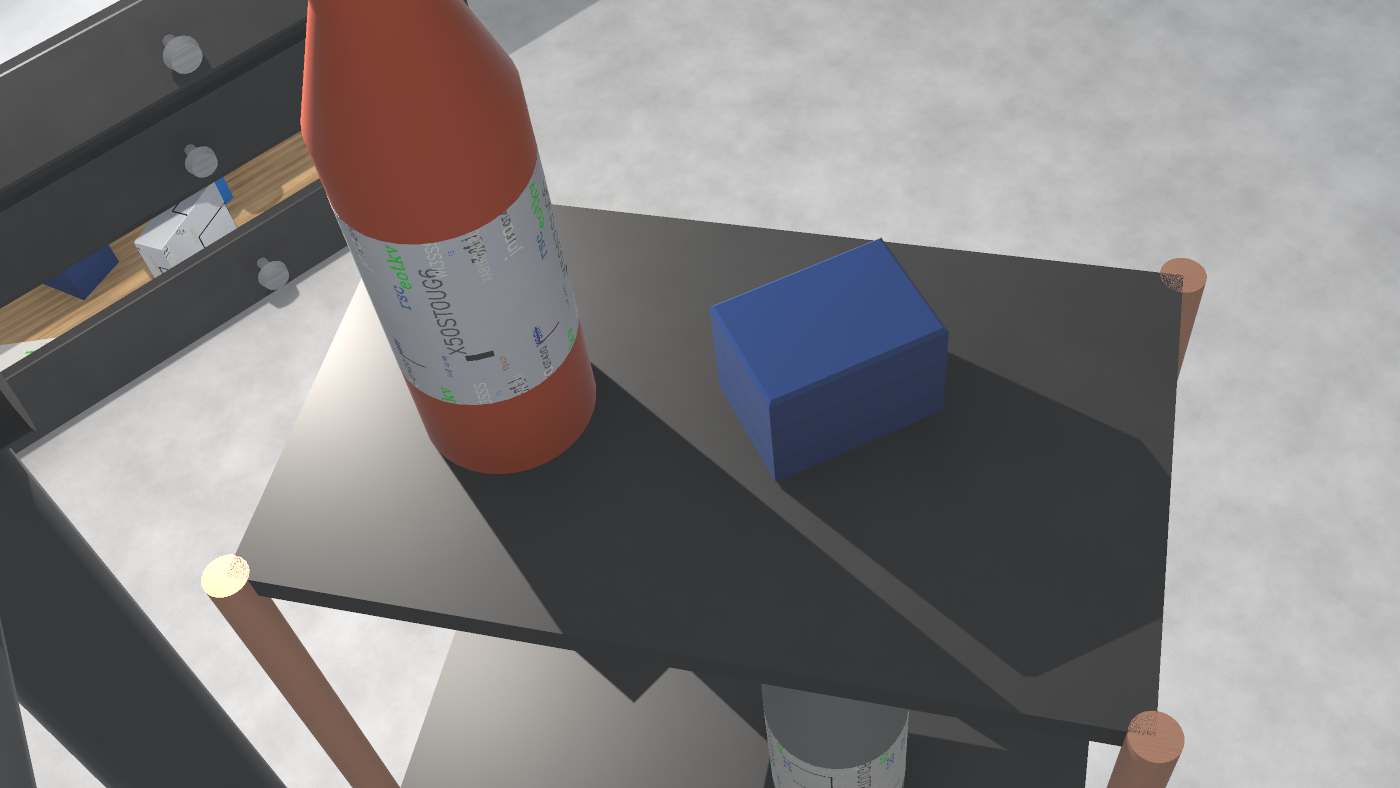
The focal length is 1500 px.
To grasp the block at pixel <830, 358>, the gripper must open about 0.074 meters.
